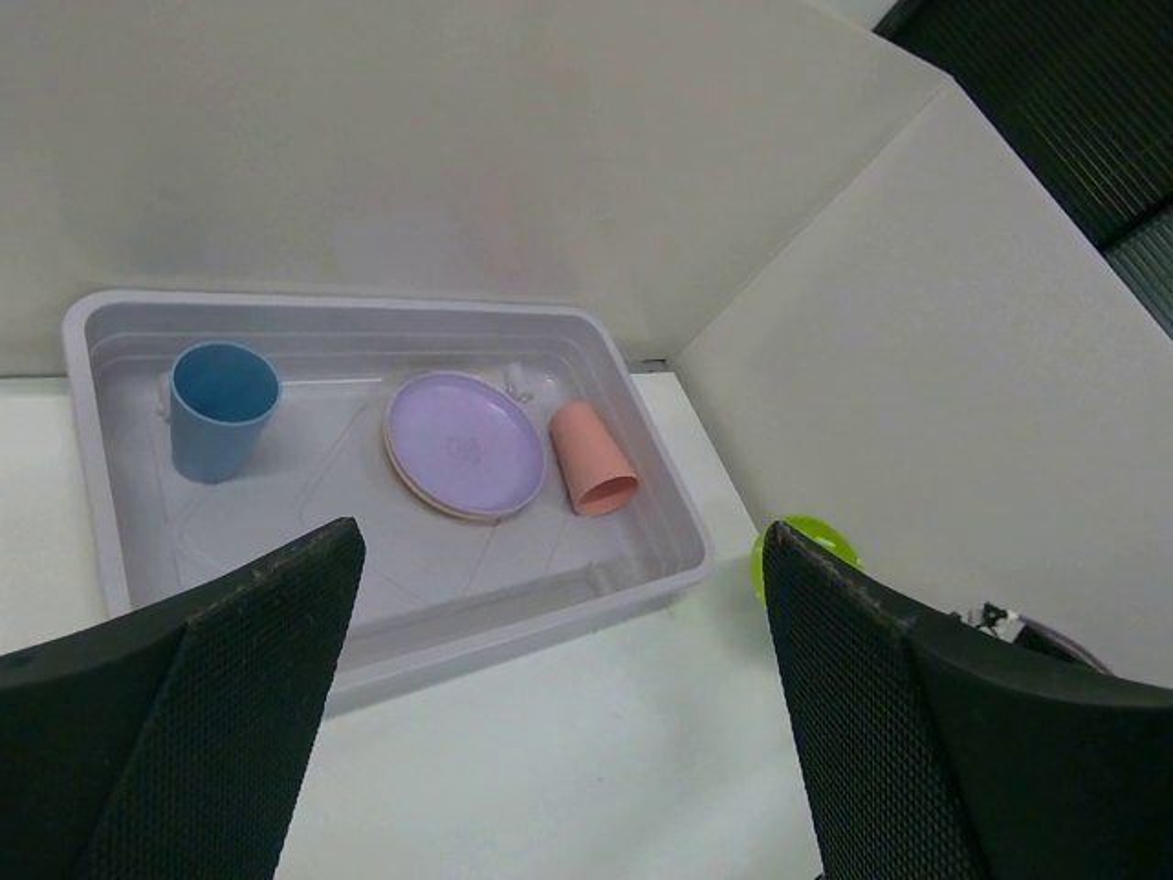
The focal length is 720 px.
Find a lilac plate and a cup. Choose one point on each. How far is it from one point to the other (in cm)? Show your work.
Lilac plate: at (466, 448), depth ≈ 86.0 cm
Cup: at (226, 389), depth ≈ 65.7 cm
Gap in the image plane ≈ 19.5 cm
Depth gap = 86.0 - 65.7 = 20.3 cm
Straight-line distance = sqrt(gap in the image plane^2 + depth gap^2) = sqrt(19.5^2 + 20.3^2) = 28.1 cm
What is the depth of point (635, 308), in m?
1.027
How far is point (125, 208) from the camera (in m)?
0.566
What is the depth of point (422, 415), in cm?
84.7
